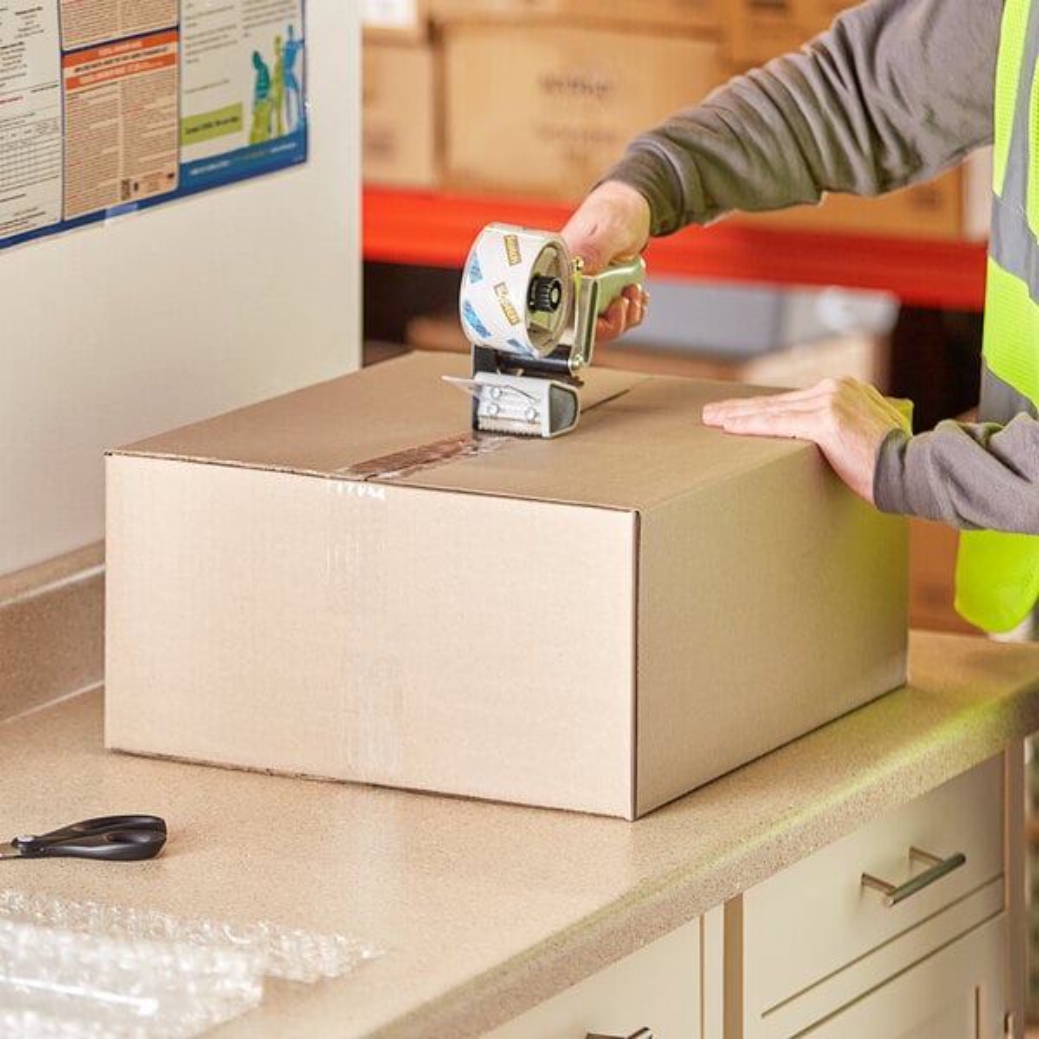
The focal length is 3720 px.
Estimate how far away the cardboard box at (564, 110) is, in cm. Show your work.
Edge pixels: (441, 61), (721, 79)
True size ≈ 40.1 cm
Size in the image = √((721 - 441)² + (79 - 61)²) = 281 px
Distance = focal length × true size / size in the image = 3720 × 40.1 / 281 = 530.9 cm
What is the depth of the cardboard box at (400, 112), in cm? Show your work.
Edge pixels: (399, 42), (398, 185)
True size ≈ 21.2 cm
Size in the image = √((399 - 398)² + (185 - 42)²) = 143 px
Distance = focal length × true size / size in the image = 3720 × 21.2 / 143 = 551.5 cm
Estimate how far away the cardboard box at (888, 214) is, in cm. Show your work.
Edge pixels: (733, 221), (990, 152)
True size ≈ 35.7 cm
Size in the image = √((990 - 733)² + (221 - 152)²) = 266 px
Distance = focal length × true size / size in the image = 3720 × 35.7 / 266 = 499.3 cm
